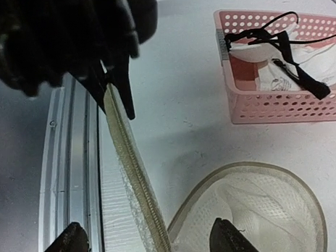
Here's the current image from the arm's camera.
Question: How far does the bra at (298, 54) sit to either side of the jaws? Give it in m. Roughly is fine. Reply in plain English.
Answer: To line the gripper up with the bra at (298, 54), it needs to move 0.27m right.

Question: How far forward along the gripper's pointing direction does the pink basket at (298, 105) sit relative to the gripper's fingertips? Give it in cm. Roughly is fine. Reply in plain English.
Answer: The forward offset of the pink basket at (298, 105) from the gripper's fingertips along the gripper's pointing direction is 22cm.

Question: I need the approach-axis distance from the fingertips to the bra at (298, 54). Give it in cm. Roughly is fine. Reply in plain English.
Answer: The gripper's remaining advance to be level with the bra at (298, 54) is 33cm.

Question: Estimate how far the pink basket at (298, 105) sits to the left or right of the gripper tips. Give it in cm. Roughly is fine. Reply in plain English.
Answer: Laterally, the pink basket at (298, 105) lies away from the gripper tips by 21cm right.

